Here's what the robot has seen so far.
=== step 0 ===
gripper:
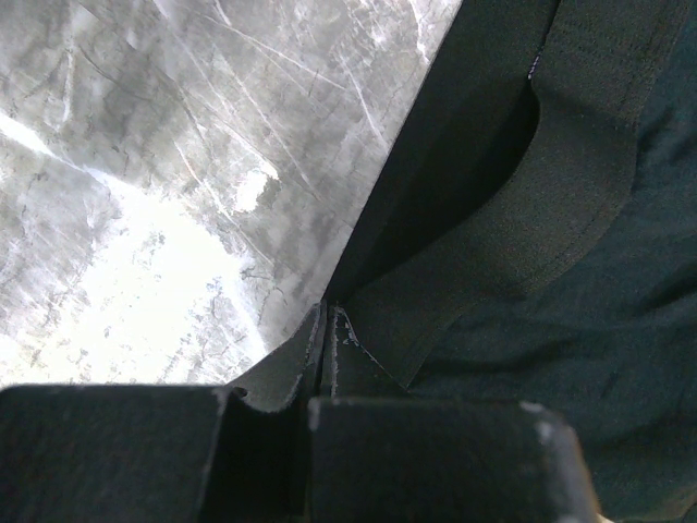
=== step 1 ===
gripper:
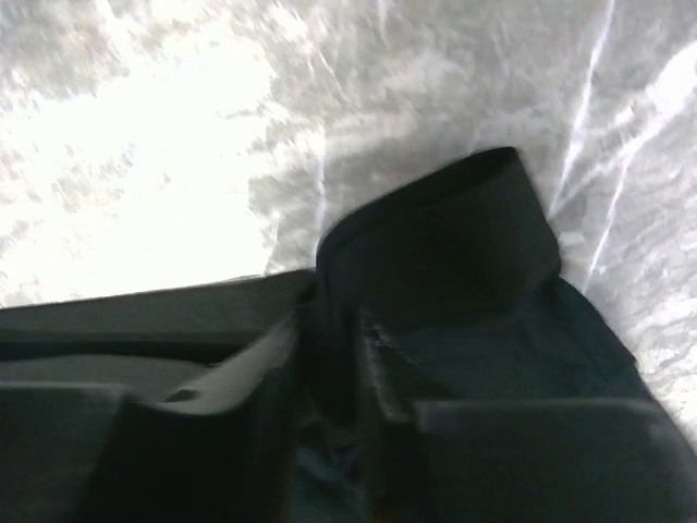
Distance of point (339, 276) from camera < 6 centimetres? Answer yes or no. No
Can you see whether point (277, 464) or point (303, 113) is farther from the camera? point (303, 113)
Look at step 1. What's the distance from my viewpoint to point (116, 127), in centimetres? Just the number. 12.5
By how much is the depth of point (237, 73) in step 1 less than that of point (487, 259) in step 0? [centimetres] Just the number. 2.7
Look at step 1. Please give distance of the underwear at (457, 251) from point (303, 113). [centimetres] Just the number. 6.4
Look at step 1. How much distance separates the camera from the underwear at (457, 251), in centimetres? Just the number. 13.7
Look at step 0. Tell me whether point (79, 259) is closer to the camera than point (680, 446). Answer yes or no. Yes
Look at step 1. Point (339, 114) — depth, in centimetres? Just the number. 12.6
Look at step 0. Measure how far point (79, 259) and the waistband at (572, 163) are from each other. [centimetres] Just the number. 16.7
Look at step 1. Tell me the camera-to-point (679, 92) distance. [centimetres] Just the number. 12.7
